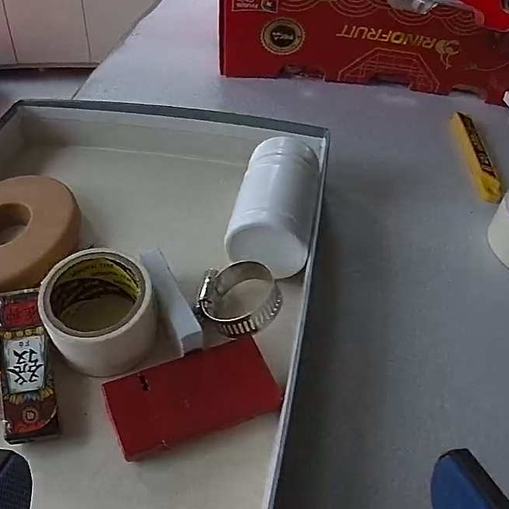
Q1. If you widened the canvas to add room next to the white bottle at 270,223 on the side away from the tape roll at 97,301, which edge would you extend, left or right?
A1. right

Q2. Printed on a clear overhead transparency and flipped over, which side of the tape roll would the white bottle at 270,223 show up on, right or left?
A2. left

